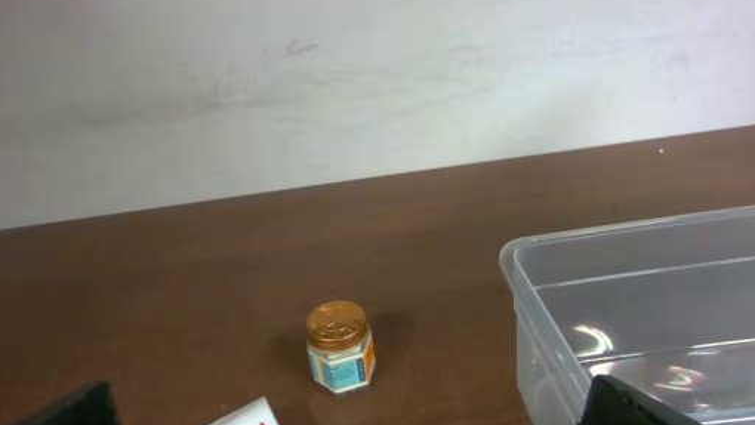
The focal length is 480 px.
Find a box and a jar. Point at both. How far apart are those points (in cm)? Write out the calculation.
Box: pixel (674, 304), depth: about 29.7 cm
Jar: pixel (342, 359), depth: about 30.7 cm
Difference across the image: about 21.0 cm
Depth difference = 30.7 - 29.7 = 1.0 cm
Distance = sqrt(difference across the image^2 + depth difference^2) = sqrt(21.0^2 + 1.0^2) = 21.0 cm
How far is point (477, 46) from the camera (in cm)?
57.3
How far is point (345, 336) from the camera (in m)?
0.304
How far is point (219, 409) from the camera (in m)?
0.326
